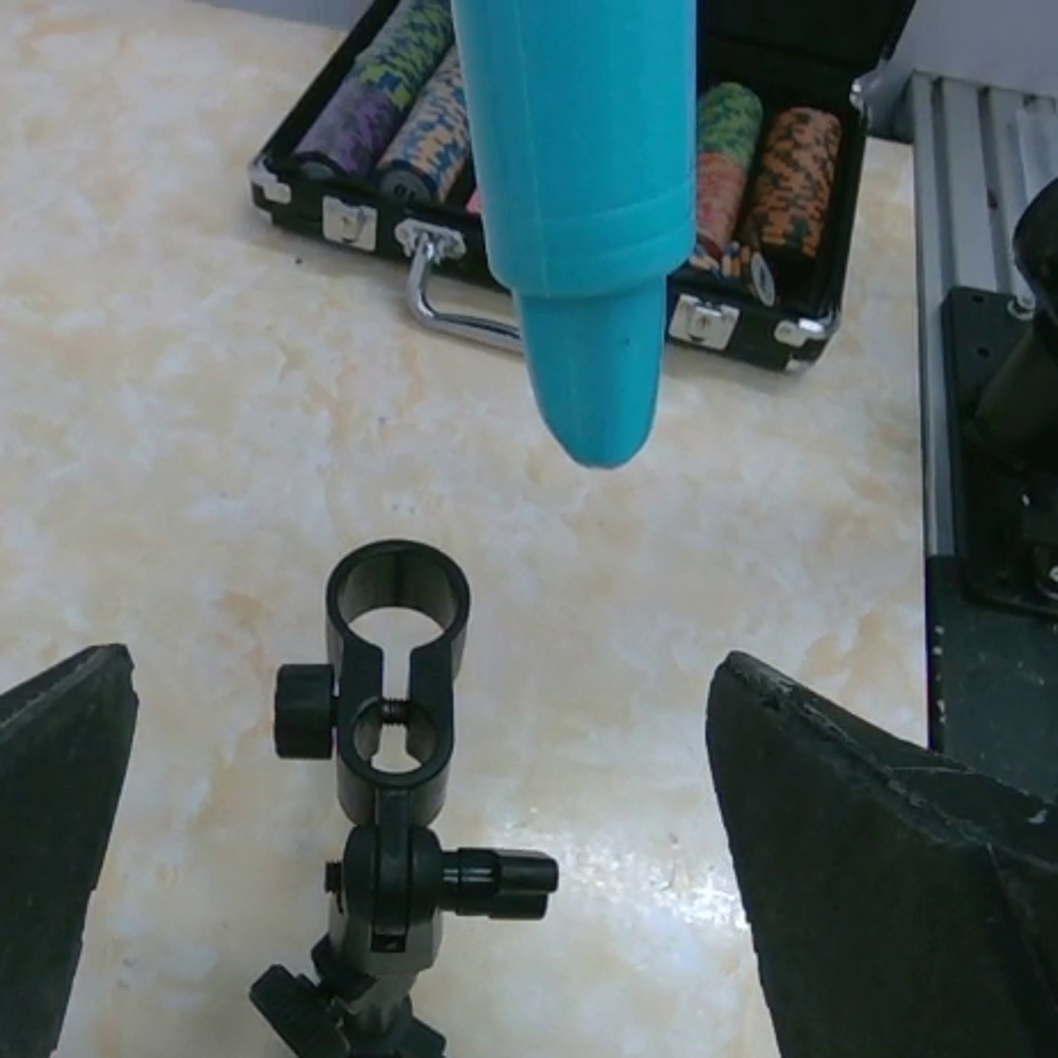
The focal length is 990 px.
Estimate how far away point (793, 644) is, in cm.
40.7
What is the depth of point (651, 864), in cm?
35.4
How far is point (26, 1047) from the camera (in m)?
0.111
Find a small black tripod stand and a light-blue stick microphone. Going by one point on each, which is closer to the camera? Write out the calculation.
Small black tripod stand: at (397, 917), depth ~ 18.0 cm
Light-blue stick microphone: at (578, 67), depth ~ 12.9 cm
Depths: 12.9 < 18.0
Closer to the camera: light-blue stick microphone
